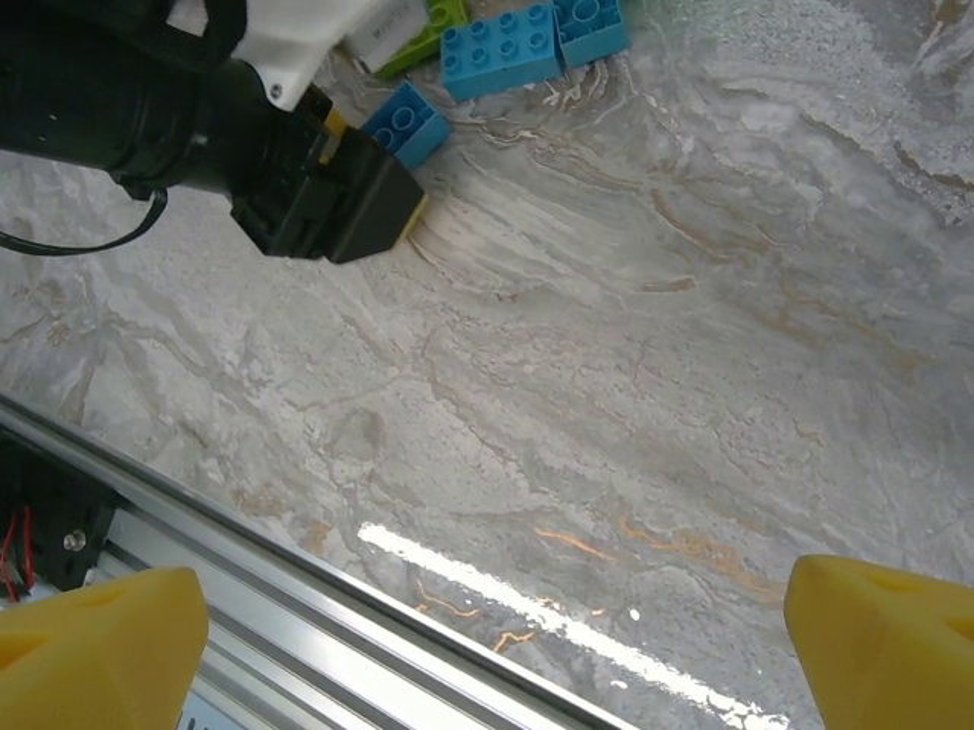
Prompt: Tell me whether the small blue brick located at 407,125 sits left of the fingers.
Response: yes

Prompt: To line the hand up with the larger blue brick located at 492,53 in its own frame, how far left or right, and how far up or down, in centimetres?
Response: It's 0.2cm right and 8.8cm up.

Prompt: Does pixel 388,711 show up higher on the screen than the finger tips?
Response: No.

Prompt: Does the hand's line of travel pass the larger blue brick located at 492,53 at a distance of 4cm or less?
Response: no

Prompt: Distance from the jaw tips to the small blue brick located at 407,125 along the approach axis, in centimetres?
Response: 27.7cm forward.

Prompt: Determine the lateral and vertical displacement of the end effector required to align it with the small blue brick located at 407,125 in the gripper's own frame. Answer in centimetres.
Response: Move 4.4cm left and 5.3cm up.

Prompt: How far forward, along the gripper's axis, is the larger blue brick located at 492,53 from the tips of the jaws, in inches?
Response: The larger blue brick located at 492,53 is 11.2in ahead.

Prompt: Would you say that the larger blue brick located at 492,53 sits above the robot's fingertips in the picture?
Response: Yes.

